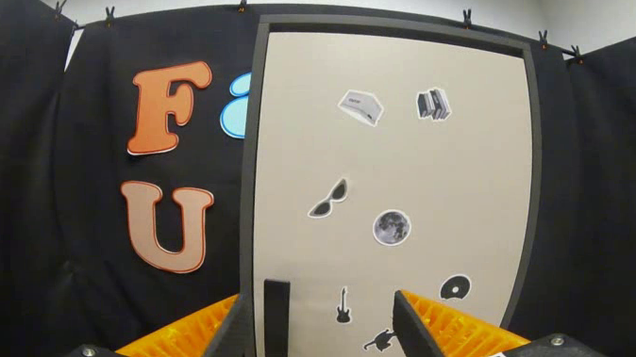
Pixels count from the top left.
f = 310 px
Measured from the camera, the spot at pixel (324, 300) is 0.339 m away.
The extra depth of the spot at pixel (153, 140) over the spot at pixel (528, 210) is 0.482 m.
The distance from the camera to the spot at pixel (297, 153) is 0.334 m.
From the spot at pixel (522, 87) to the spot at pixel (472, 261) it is 0.257 m.
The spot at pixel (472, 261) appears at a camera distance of 0.324 m.
